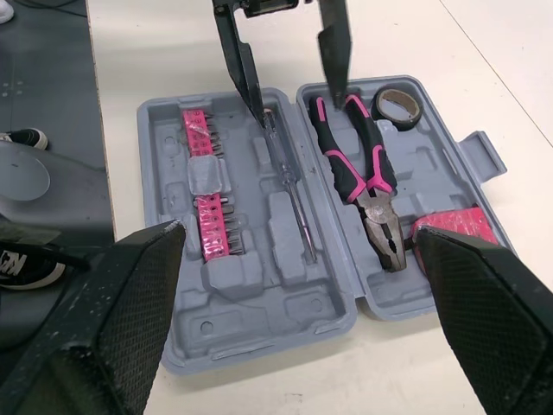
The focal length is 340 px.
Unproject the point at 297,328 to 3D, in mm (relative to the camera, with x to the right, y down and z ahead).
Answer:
(13, 74, 212)

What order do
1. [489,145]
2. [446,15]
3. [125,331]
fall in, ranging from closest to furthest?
[125,331]
[489,145]
[446,15]

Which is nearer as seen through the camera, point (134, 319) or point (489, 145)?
point (134, 319)

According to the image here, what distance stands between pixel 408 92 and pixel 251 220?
18.8 centimetres

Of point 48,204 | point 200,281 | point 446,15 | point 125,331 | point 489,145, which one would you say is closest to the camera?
point 125,331

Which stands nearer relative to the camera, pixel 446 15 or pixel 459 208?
pixel 459 208

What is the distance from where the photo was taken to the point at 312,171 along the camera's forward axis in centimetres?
24.5

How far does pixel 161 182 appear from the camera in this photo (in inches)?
9.65

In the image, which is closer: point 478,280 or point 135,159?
point 478,280

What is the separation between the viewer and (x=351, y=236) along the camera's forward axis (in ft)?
0.76

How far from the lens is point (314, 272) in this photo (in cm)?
22.3

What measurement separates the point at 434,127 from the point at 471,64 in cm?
13.5

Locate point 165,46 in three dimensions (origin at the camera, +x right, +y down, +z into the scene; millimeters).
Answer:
(-106, -156, 318)

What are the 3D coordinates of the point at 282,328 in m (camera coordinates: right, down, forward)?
(0.003, 0.075, 0.213)

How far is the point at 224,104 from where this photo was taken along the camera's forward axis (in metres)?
0.27

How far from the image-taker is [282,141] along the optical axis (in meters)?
0.26

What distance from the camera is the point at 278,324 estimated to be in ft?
0.70

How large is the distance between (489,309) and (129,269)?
0.07 metres

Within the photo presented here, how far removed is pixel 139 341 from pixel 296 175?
19.4 cm

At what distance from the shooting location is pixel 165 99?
25.9 cm

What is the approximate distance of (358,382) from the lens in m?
0.21

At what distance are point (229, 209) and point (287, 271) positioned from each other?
0.06 meters

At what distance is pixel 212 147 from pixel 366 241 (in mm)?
130
